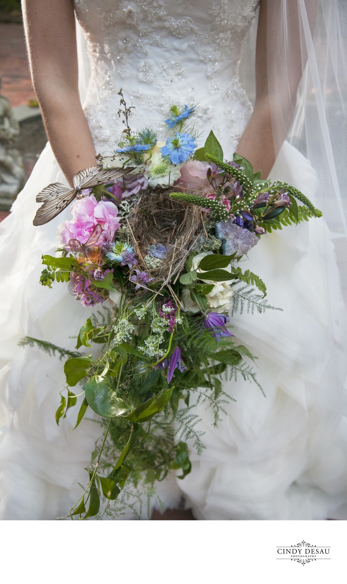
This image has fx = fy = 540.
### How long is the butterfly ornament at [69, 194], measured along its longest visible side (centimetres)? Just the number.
15.4

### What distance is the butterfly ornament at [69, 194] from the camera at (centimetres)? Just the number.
72.5

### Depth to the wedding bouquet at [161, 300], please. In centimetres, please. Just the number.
72.7

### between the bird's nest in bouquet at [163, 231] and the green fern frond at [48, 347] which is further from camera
green fern frond

